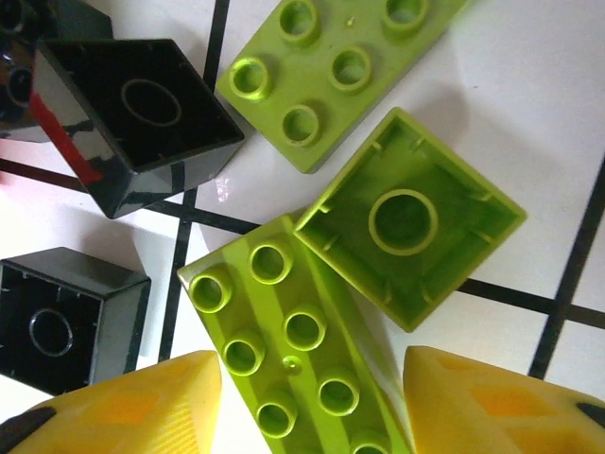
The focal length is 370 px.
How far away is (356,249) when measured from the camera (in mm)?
86

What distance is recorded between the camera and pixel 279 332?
0.281 feet

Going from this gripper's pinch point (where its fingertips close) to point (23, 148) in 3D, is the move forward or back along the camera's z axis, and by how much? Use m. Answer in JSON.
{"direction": "forward", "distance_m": 0.021}

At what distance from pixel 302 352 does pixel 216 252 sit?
0.03 m

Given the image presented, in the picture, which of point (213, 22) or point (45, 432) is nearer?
point (45, 432)

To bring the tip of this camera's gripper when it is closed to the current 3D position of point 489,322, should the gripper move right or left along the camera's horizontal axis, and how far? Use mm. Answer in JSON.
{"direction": "right", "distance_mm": 44}

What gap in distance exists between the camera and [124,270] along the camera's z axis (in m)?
0.11

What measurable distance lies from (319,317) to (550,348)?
58 millimetres

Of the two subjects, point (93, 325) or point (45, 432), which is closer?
point (45, 432)

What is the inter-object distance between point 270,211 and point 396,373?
54mm

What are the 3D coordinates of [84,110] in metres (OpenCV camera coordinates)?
(-0.041, -0.023, 0.070)

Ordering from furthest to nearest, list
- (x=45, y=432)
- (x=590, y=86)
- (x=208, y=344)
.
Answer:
(x=208, y=344) > (x=590, y=86) > (x=45, y=432)

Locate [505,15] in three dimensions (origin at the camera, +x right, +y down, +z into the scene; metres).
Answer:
(0.046, -0.049, 0.083)

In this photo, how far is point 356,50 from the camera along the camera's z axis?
79 mm

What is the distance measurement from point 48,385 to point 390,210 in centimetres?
9.6

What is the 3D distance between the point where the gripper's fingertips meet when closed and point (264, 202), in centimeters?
4.4

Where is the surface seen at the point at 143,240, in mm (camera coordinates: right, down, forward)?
(-47, 3, 110)

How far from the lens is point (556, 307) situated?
0.291 feet

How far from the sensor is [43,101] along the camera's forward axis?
0.253 feet

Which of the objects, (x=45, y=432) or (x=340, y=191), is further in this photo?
(x=340, y=191)

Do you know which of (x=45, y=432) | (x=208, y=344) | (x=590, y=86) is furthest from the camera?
(x=208, y=344)

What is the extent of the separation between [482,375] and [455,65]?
0.07m

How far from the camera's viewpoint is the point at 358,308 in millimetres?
98

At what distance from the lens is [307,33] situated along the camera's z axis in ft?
0.26

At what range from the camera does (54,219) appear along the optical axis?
11.6 cm

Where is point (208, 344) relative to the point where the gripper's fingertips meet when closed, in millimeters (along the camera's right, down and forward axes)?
(-30, -1, 16)

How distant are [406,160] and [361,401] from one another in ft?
0.18
